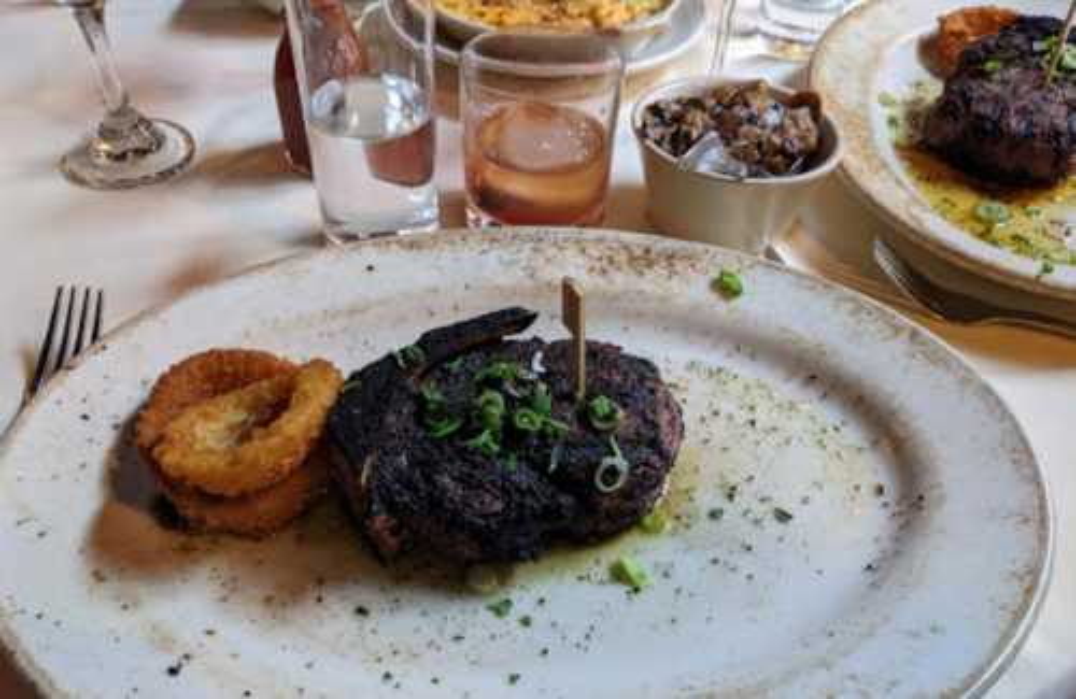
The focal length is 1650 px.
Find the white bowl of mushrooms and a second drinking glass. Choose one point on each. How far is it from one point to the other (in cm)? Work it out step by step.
White bowl of mushrooms: pixel (732, 158), depth ≈ 73.1 cm
Second drinking glass: pixel (539, 127), depth ≈ 74.5 cm
Offset in the image plane ≈ 8.7 cm
Depth offset = 74.5 - 73.1 = 1.4 cm
Total distance = √(offset in the image plane² + depth offset²) = √(8.7² + 1.4²) = 8.8 cm
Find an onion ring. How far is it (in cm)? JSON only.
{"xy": [248, 433], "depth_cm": 61.5}
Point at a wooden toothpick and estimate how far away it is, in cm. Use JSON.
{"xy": [577, 332], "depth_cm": 59.9}
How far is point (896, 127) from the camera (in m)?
0.830
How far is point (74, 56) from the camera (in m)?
0.879
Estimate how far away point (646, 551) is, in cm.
61.1
